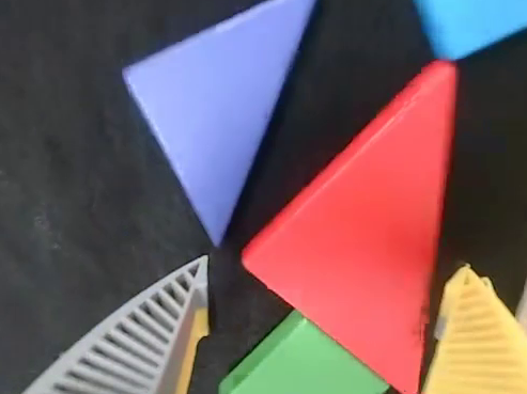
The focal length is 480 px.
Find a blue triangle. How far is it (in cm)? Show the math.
Location: (205, 92)
Edges: (143, 60), (271, 111)
Size in pixels = sqrt((271 - 143)^2 + (111 - 60)^2) = 138 px
Physical size ≈ 3.1 cm
Distance from the camera = focal length * physical size / size in pixels = 480 * 3.1 / 138 = 10.8 cm
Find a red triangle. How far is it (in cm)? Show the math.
Location: (346, 254)
Edges: (282, 211), (439, 232)
Size in pixels = sqrt((439 - 282)^2 + (232 - 211)^2) = 158 px
Physical size ≈ 3.8 cm
Distance from the camera = focal length * physical size / size in pixels = 480 * 3.8 / 158 = 11.5 cm
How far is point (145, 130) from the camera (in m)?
0.12
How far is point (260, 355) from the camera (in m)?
0.14
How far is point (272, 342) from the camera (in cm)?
13.6
